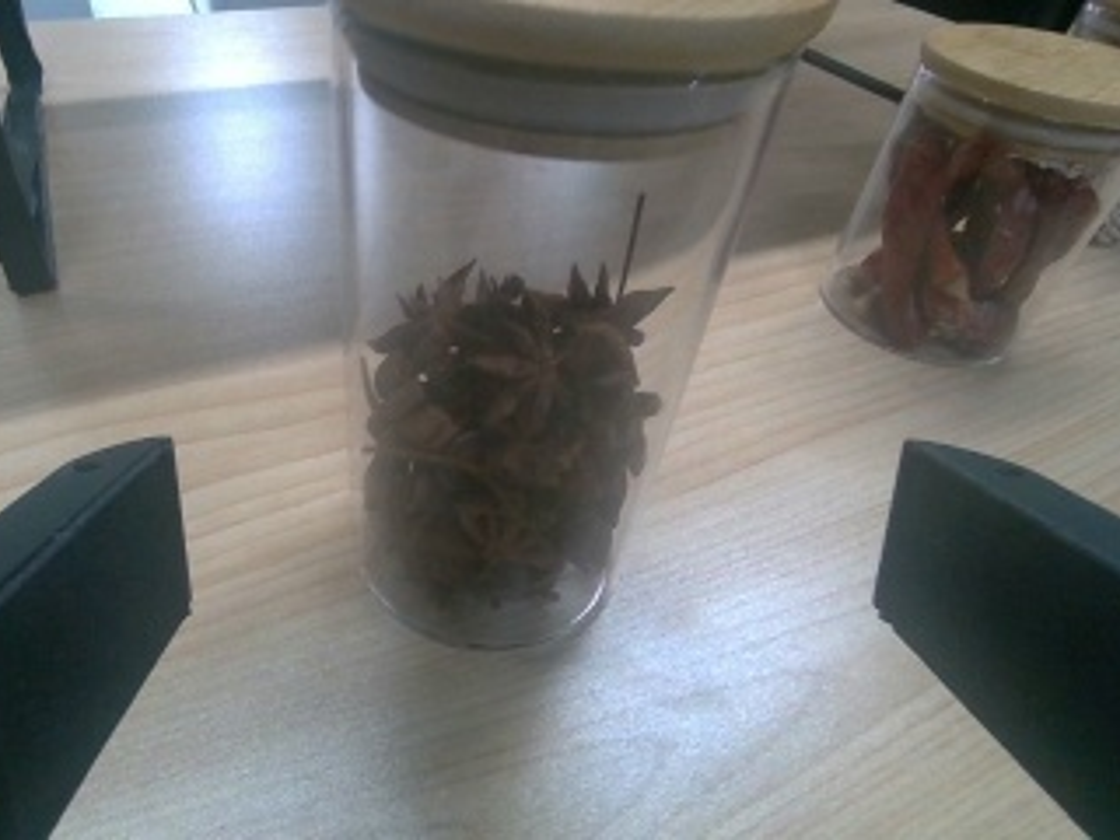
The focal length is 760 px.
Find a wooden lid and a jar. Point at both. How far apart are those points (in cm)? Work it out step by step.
Wooden lid: pixel (631, 36), depth ≈ 7.3 cm
Jar: pixel (1041, 110), depth ≈ 19.0 cm
Gap across the image ≈ 13.6 cm
Depth gap = 19.0 − 7.3 = 11.7 cm
Distance = √(gap across the image² + depth gap²) = √(13.6² + 11.7²) = 17.9 cm
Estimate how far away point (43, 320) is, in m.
0.228
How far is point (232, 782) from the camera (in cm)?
13.2
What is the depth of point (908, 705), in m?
0.152
